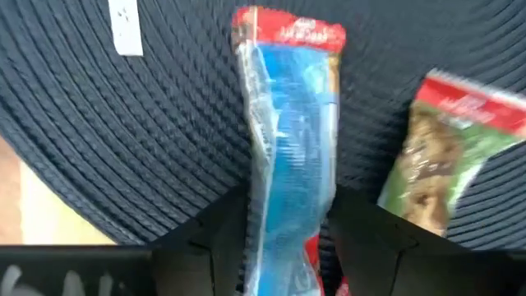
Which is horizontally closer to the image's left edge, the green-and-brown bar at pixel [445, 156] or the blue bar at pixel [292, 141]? the blue bar
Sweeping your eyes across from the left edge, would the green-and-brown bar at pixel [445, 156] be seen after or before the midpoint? after
